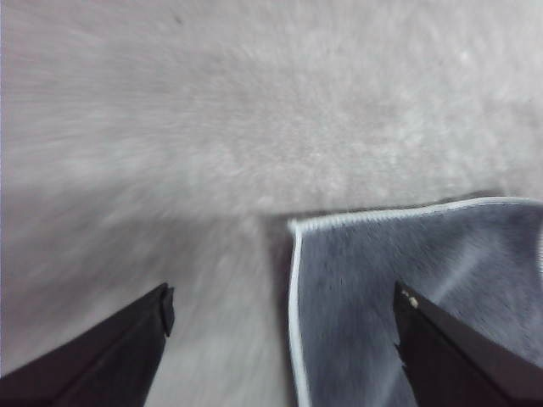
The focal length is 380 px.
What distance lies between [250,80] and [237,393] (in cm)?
16.0

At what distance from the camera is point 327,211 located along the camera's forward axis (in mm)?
222

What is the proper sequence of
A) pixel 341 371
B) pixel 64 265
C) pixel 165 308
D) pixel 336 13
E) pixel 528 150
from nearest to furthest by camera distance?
pixel 165 308 → pixel 64 265 → pixel 341 371 → pixel 336 13 → pixel 528 150

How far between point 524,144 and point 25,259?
15.84 inches

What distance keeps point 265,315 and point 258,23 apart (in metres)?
0.17

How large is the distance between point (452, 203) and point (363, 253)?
0.10m

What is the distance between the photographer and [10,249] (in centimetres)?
14.0

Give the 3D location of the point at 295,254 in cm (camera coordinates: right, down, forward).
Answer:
(0.7, 2.7, 19.7)

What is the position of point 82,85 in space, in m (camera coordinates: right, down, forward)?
(-0.087, -0.051, 0.169)

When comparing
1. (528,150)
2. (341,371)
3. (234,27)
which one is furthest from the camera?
(528,150)

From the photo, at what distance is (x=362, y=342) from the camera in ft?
0.69

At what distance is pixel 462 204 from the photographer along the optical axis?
28.5 cm

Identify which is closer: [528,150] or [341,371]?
[341,371]

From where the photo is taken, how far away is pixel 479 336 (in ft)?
0.31

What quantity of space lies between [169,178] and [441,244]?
0.612 ft

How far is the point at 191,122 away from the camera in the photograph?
191 mm

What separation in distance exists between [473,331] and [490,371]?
0.063ft

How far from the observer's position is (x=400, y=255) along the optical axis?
0.793 feet

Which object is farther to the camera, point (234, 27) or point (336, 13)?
point (336, 13)

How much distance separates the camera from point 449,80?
328 millimetres

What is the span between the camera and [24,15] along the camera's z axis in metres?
0.16

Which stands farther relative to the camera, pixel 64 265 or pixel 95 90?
pixel 95 90

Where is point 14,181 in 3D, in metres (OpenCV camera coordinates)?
(-0.101, -0.008, 0.146)
